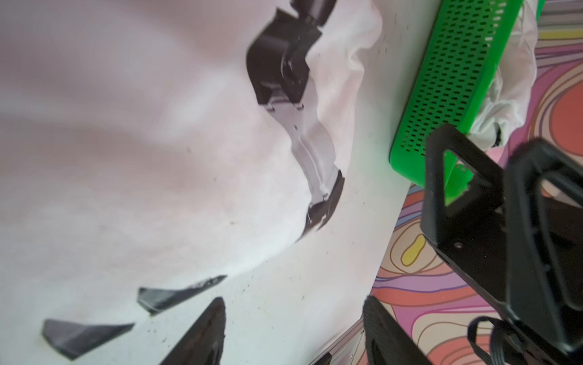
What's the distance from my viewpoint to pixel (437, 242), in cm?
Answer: ~16.4 centimetres
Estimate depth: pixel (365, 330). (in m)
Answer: ~0.092 metres
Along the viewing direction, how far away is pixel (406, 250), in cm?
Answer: ~60.1 centimetres
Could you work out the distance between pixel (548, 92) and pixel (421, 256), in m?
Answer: ~0.404 metres
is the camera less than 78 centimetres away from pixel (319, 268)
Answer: Yes
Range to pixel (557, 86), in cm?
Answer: ~42.6 centimetres
